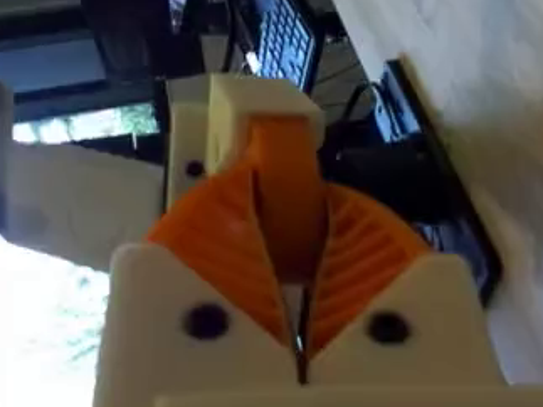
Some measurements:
farther from camera: pixel (439, 44) than pixel (26, 74)?
Answer:
No
Estimate the distance that separates pixel (26, 74) and pixel (513, 133).
Answer:
317.7cm
How far away does pixel (12, 362) sit from the point where this was shot?
Answer:
292.7cm
How far does pixel (39, 101) lie from the point of view of this shot?
Answer:
312.3cm
So how far is pixel (12, 362) from pixel (39, 101)?
Answer:
126.1cm
Estimate the distance that separates pixel (459, 323) and pixel (348, 5).
Answer:
49.8cm
How far is pixel (513, 133) from me, looking through this camera?
Answer:
33.7cm
In this picture, how far from the camera is pixel (348, 5)?
Answer:
58.8cm
